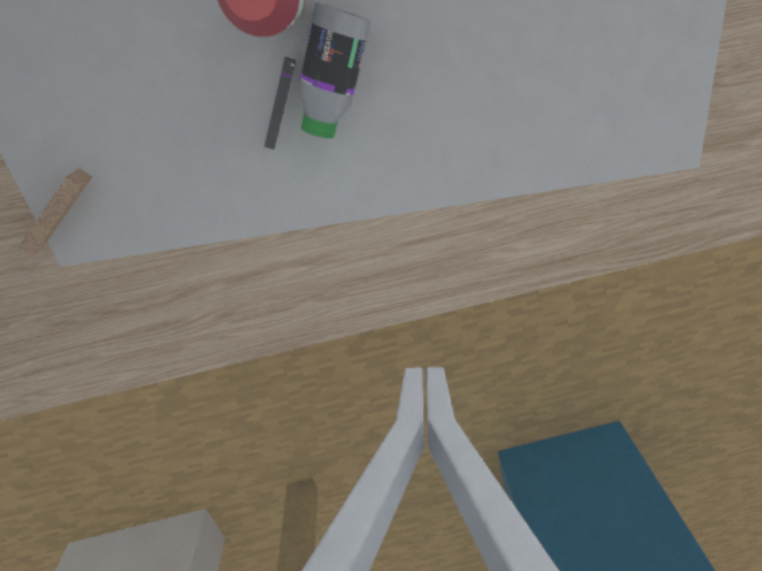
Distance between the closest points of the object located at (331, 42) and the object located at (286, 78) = 0.010 meters
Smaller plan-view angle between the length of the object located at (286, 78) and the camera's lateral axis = 72°
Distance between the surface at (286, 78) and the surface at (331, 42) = 0.063 meters
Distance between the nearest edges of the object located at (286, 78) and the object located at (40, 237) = 0.158 meters
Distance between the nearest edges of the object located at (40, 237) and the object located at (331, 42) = 0.197 meters
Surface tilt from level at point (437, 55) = 0°
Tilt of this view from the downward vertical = 30°
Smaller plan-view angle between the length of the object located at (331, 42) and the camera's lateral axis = 75°
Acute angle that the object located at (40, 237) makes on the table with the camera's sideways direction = 49°
